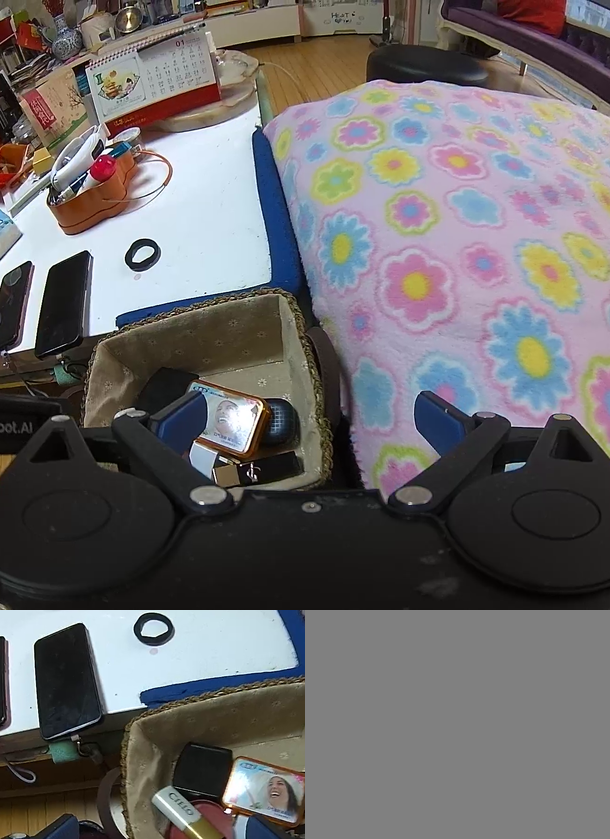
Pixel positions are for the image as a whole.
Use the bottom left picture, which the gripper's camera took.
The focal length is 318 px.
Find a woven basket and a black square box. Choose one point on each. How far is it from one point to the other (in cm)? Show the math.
Woven basket: pixel (228, 691), depth ≈ 31.6 cm
Black square box: pixel (203, 766), depth ≈ 34.6 cm
Difference across the image ≈ 8.1 cm
Depth difference = 34.6 - 31.6 = 3.0 cm
Straight-line distance = √(difference across the image² + depth difference²) = √(8.1² + 3.0²) = 8.6 cm
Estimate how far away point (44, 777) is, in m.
0.640
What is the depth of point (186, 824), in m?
0.310
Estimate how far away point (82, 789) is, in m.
0.634
